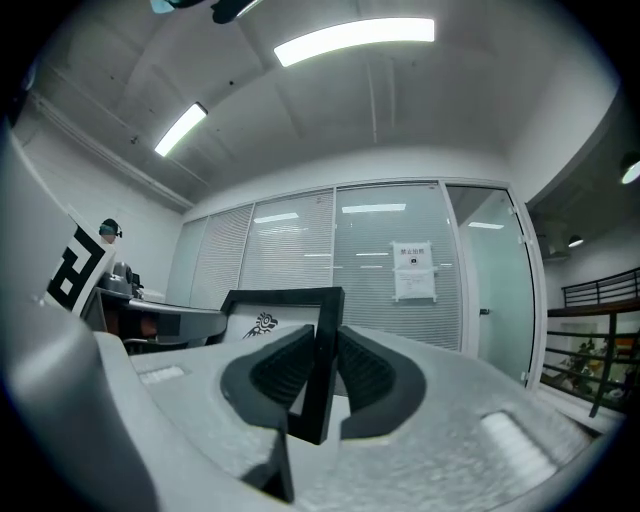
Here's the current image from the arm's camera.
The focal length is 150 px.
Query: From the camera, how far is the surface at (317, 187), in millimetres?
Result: about 1642 millimetres
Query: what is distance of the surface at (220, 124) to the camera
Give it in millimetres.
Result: about 1790 millimetres
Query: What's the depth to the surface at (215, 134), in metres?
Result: about 1.929 metres
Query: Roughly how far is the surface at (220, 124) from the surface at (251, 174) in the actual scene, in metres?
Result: about 1.107 metres
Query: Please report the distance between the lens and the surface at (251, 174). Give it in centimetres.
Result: about 215.2 centimetres
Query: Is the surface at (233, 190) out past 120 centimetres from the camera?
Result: yes
